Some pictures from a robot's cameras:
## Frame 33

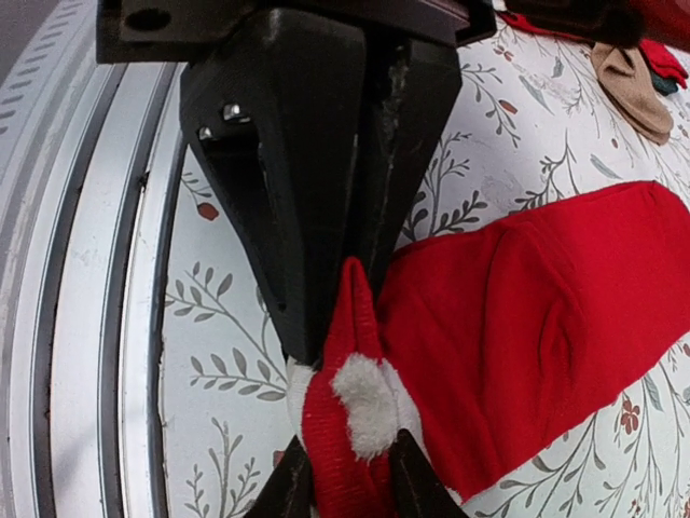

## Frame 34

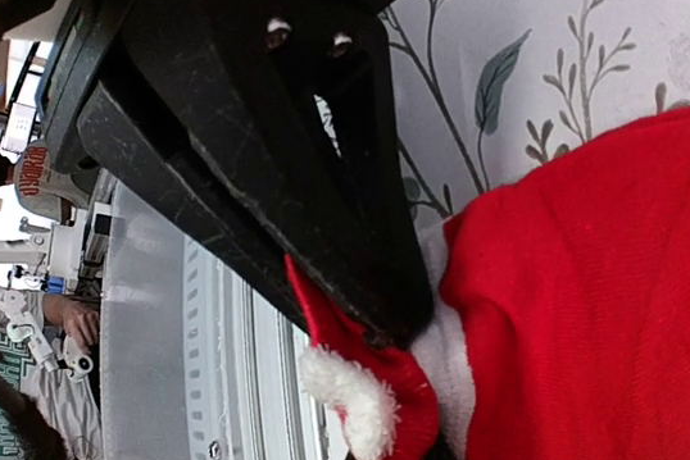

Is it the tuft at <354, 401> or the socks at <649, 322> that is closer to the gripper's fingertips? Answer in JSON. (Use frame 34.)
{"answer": "tuft"}

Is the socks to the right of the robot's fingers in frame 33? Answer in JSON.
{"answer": true}

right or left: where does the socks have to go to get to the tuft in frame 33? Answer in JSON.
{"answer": "left"}

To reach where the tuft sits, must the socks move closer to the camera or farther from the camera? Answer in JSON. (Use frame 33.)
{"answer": "closer"}

